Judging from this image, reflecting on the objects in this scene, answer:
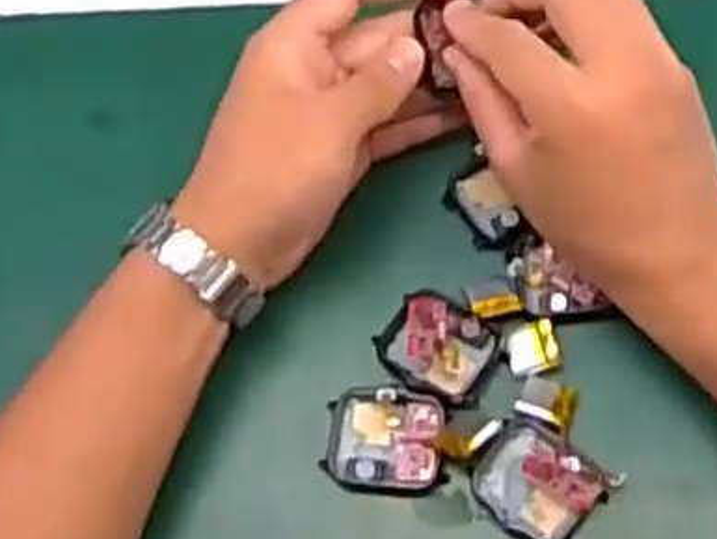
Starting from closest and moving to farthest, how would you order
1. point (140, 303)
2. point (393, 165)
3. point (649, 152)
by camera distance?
point (649, 152), point (140, 303), point (393, 165)

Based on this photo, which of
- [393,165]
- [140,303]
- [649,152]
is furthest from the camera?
[393,165]

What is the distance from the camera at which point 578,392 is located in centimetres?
47.8

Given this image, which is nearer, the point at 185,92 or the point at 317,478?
the point at 317,478

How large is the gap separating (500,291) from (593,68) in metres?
0.112

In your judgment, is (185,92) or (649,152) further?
(185,92)

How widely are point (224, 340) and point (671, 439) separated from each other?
6.84 inches

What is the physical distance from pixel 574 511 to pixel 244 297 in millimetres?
146

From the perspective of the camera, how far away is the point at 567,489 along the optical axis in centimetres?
45.6

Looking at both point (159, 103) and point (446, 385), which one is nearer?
point (446, 385)

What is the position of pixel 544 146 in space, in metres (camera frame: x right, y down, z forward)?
(0.065, -0.043, 0.426)

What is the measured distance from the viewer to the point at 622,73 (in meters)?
0.415

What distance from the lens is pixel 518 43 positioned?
1.408 ft

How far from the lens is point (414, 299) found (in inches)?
19.43

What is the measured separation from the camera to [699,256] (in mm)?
425

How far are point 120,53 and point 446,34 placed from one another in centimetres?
15.9

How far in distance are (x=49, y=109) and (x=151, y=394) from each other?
0.156 meters

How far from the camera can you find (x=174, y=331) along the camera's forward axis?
46.2 centimetres

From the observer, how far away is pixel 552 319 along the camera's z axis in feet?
1.590

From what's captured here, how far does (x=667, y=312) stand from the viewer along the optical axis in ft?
1.416

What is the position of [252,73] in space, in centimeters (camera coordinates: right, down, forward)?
(-3.9, -7.3, 46.7)

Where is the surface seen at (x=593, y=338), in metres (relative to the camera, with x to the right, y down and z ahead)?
(0.092, 0.027, 0.482)
